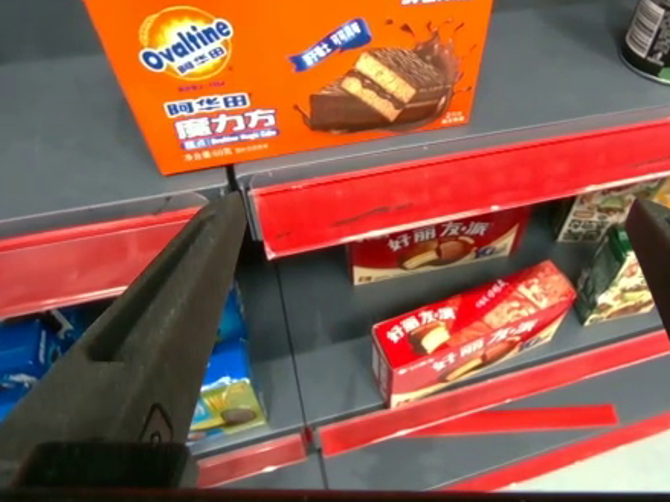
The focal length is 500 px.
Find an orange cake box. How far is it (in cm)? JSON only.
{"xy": [286, 52], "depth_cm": 23.9}
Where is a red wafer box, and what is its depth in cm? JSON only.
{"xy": [444, 341], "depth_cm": 55.7}
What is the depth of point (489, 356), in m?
0.617
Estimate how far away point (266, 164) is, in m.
0.278
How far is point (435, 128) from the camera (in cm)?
30.1
